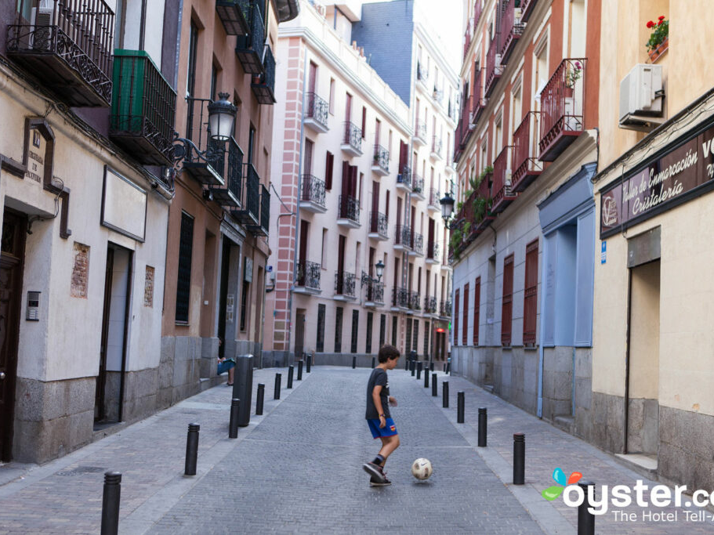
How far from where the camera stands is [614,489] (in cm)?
879

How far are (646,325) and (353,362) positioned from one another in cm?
2577

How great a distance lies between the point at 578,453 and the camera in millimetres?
11299

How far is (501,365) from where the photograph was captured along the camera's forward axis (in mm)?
20793

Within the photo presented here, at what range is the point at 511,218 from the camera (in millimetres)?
20432

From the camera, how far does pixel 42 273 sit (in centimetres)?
934

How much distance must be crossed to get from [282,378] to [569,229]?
11.8 metres

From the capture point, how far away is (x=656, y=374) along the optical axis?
424 inches

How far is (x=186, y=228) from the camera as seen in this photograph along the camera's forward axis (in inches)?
657

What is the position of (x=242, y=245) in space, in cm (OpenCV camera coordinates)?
(-314, -60, 2277)

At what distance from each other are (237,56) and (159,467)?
41.9ft

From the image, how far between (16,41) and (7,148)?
1.02 meters

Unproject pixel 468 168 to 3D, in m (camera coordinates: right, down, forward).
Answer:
(4.08, -3.62, 30.37)

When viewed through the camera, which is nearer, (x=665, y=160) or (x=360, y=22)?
(x=665, y=160)

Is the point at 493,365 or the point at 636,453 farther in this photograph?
the point at 493,365

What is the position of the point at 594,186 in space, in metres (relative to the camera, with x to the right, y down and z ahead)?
(3.69, -1.27, 12.85)

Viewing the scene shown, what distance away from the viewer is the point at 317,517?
293 inches

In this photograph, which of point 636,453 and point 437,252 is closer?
point 636,453

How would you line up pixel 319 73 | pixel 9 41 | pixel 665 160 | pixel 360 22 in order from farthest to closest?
pixel 360 22 → pixel 319 73 → pixel 665 160 → pixel 9 41

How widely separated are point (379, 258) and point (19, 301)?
3566 cm

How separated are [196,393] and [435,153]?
125 feet

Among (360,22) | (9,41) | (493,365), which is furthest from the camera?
(360,22)

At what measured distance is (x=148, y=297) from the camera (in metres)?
13.7
